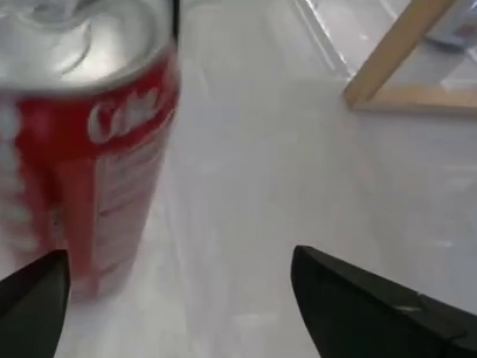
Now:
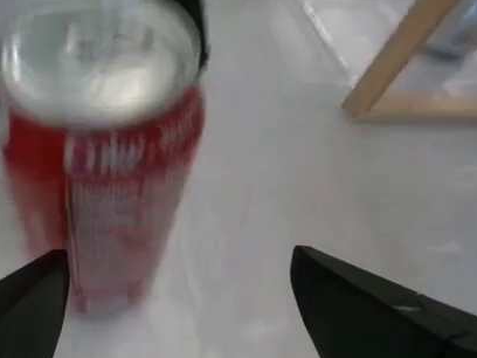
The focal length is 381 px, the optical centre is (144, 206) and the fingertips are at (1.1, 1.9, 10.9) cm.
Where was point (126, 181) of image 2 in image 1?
[96, 154]
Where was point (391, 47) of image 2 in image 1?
[393, 35]
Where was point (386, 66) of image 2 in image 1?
[389, 53]
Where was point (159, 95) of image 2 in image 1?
[128, 62]
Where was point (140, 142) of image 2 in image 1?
[110, 112]
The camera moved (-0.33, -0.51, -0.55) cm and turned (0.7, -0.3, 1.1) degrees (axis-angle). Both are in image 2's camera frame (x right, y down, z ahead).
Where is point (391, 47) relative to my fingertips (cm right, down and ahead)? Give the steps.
Same point in image 1: (393, 35)
Lens distortion: small
Corrected for the turn = (393, 35) rotated by (-0.7, 0.3, -1.1) degrees = (391, 35)
Parallax in y = 35 − 47 = -12 px
Pixels from centre = 35 − 206 = -171 px
Depth = (focal length × move down − pixels from centre × move ahead) / parallax = (381 × (-0.51) − (-171) × (-0.55)) / (-12) = (-194.31 − 94.05) / (-12) = -288.36 / (-12) = 24.0 cm
Right of the camera ≈ 15.7 cm
Down from the camera ≈ -10.2 cm
From the fingertips = (right, down, depth) − fingertips = (15.7, -10.2, 24.0) − (1.1, 1.9, 10.9) = (14.6, -12.1, 13.1) cm
If I closed now, would that point be between the fingertips? no
